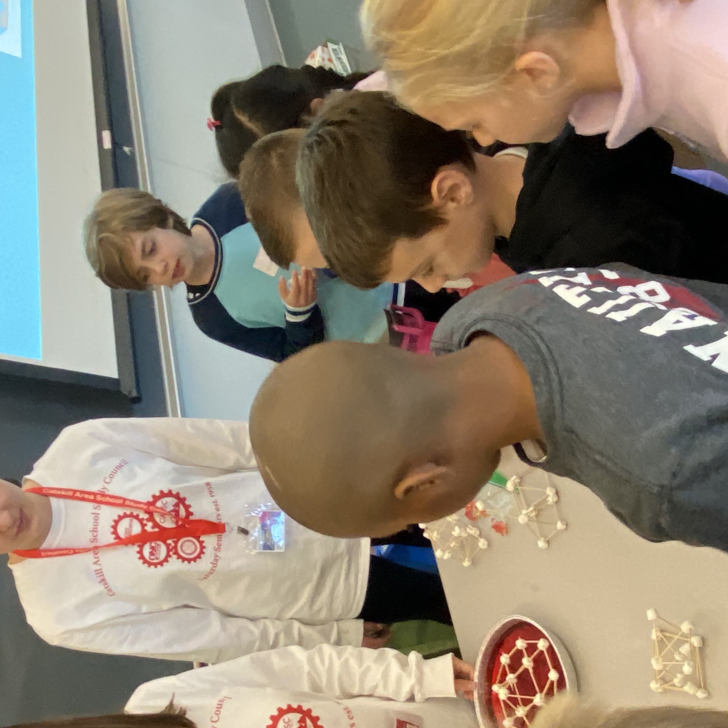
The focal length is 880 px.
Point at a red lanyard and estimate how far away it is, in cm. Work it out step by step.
Pixel: (129, 504)
Opposite edges: (25, 491), (227, 527)
Size in pixels = √((227 - 25)² + (527 - 491)²) = 205 px
Real size ≈ 36.5 cm
Depth = focal length · real size / size in pixels = 880 · 36.5 / 205 = 156.7 cm
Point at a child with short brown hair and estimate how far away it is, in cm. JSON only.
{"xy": [567, 214], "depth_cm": 114.0}
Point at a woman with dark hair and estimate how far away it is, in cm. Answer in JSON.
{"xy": [150, 545], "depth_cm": 154.5}
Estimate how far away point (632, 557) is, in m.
1.116
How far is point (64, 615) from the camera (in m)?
1.496
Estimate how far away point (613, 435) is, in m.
0.810
